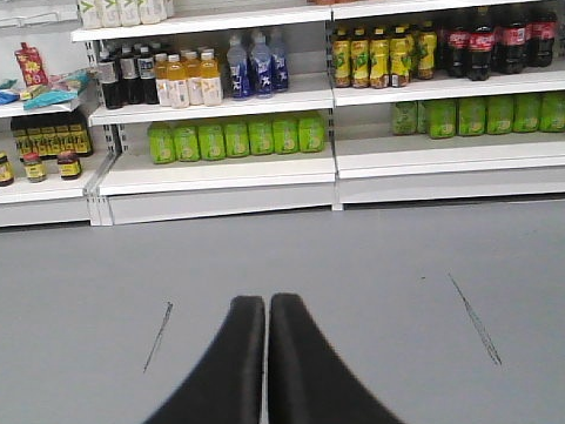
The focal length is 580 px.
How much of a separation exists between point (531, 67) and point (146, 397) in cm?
172.8

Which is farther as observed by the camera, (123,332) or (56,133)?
(56,133)

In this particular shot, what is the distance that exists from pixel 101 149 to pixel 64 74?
1.114ft

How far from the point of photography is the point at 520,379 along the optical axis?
4.493 ft

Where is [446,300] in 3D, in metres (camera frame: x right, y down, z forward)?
(0.458, 0.246, 1.652)

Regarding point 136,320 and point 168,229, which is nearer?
point 136,320

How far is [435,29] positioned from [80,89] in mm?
1309

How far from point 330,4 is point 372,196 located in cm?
69.8

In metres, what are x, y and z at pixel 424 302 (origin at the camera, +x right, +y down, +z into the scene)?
(0.395, 0.252, 1.649)

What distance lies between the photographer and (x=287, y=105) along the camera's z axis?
2045mm

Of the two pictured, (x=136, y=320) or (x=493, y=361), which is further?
(x=136, y=320)

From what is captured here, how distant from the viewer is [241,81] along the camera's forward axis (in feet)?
6.765

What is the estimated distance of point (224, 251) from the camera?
1959 millimetres

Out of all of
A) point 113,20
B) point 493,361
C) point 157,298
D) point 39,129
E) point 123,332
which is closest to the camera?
point 493,361

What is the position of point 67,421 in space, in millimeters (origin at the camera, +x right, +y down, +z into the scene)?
(-498, 484, 1354)

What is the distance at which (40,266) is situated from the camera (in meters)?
1.975

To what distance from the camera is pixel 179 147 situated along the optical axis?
2.249 metres

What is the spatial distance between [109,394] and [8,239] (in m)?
1.023

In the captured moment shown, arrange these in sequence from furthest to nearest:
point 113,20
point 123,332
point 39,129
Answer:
1. point 39,129
2. point 113,20
3. point 123,332

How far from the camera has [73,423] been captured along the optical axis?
1.346 m

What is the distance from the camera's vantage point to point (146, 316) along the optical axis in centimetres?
168.2

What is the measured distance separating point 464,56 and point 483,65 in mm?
74

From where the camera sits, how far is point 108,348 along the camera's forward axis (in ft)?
5.164
